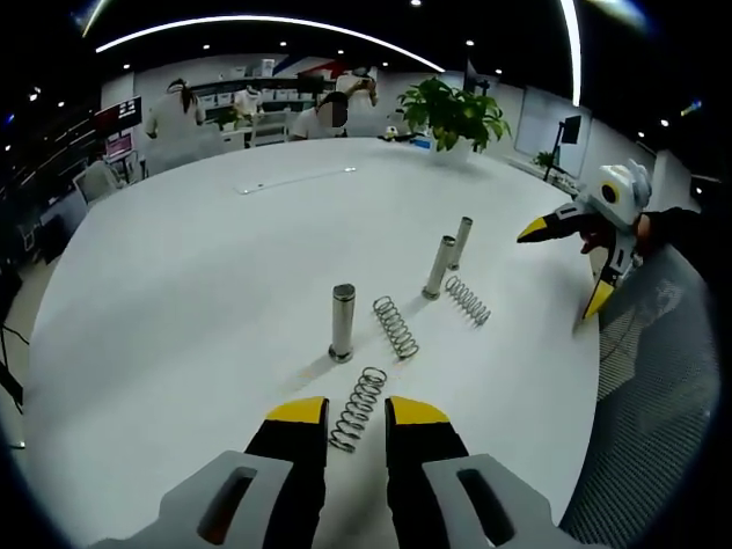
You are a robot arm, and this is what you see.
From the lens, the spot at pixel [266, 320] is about 175 millimeters away.
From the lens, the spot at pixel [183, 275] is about 204 millimeters away.
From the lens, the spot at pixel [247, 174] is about 503 millimeters away.
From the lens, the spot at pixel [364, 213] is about 348 millimeters away.
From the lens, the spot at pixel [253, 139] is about 2316 millimeters away.
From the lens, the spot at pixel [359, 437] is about 115 millimeters away.
